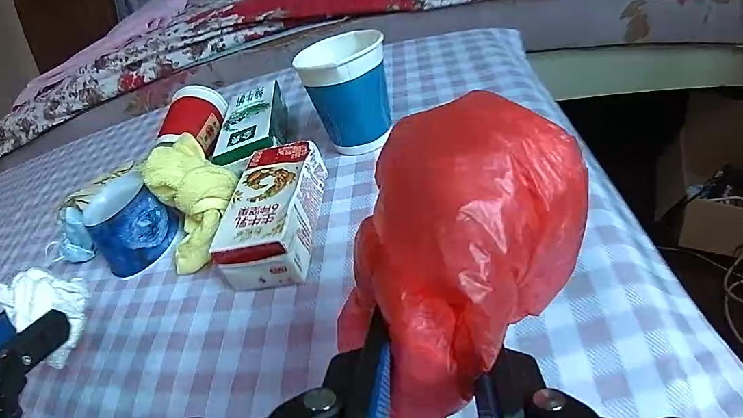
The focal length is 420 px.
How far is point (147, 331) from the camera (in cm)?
22.2
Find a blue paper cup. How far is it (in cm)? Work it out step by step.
Position in the image: (349, 103)
Opposite edges: (316, 110), (386, 75)
Span in the image = √((386 - 316)² + (110 - 75)²) = 78 px
True span ≈ 5.8 cm
Depth = focal length · true span / span in the image = 420 · 5.8 / 78 = 31.2 cm
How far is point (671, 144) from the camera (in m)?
0.879
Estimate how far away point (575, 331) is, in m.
0.179
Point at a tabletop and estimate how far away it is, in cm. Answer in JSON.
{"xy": [206, 343], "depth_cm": 21.0}
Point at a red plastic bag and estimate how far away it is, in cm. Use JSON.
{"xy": [479, 233], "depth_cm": 9.2}
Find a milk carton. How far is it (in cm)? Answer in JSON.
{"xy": [271, 216], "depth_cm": 23.3}
